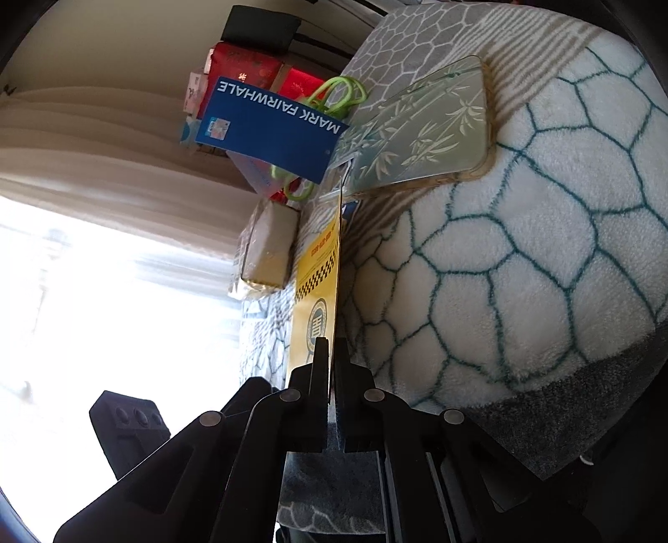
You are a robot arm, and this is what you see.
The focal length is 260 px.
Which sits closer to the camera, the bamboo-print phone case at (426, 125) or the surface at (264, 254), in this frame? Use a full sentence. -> Of the two, the bamboo-print phone case at (426, 125) and the surface at (264, 254), the one nearest the camera is the bamboo-print phone case at (426, 125).
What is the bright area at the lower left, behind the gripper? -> a curtained window
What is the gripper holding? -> The gripper is holding a flat yellow item with a black checkered strip.
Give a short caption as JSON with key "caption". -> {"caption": "A black gripper over a patterned blanket near a bright window"}
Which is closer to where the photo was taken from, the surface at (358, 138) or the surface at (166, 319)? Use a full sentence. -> When the surface at (358, 138) and the surface at (166, 319) are compared by distance to the camera, the closer is the surface at (358, 138).
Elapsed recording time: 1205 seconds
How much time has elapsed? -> 1205 seconds
